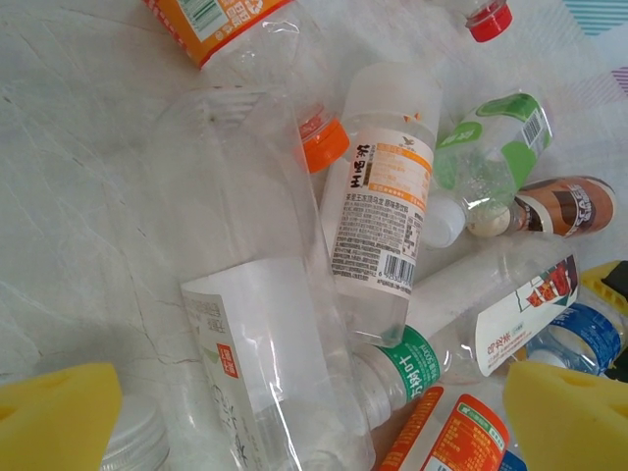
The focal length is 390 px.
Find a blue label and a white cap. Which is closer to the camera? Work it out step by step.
Blue label: at (581, 319), depth ≈ 34.0 cm
White cap: at (387, 87), depth ≈ 21.2 cm
Compare the depths: 21.2 < 34.0
Answer: white cap
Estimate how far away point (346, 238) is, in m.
0.192
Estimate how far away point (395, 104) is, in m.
0.207
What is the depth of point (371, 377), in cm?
19.8
